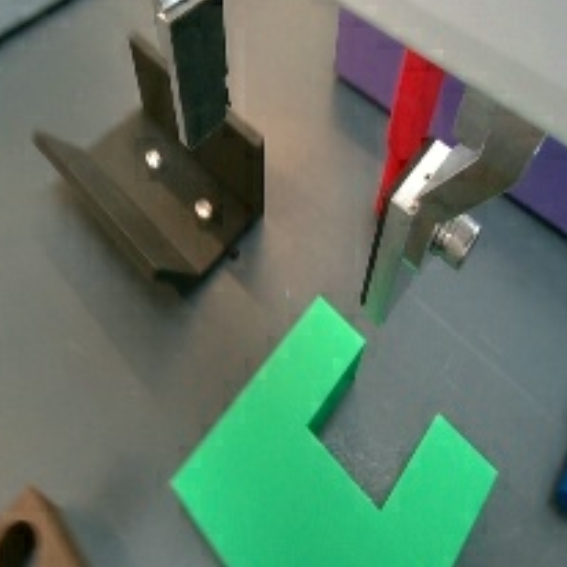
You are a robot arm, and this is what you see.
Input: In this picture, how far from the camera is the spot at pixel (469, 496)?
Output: Roughly 182 mm.
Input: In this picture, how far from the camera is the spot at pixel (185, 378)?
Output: Roughly 232 mm.
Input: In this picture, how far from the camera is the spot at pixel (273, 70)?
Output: Roughly 352 mm.
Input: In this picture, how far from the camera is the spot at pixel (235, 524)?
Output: Roughly 174 mm.
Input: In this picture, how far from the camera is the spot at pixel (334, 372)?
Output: Roughly 204 mm.
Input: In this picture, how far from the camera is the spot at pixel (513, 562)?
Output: Roughly 199 mm.
